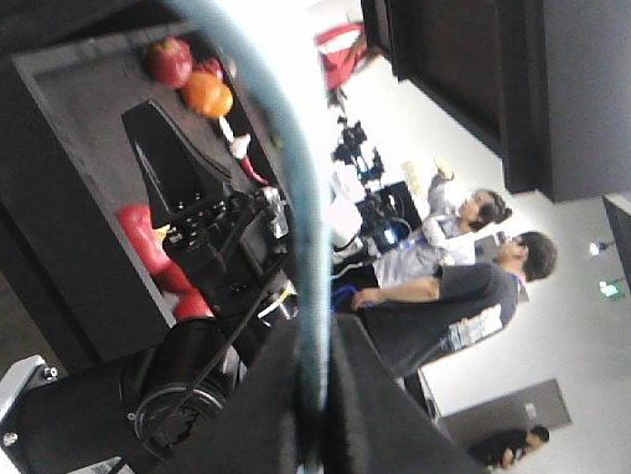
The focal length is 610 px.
In terms of distance from the camera, does the basket handle at pixel (309,245) exceed point (127,266)? no
Is the gap between the camera and point (68,289) smaller than 0.4 meters? no
From where this photo was taken, how far away is point (102,391)? A rough figure will do. about 0.46 meters
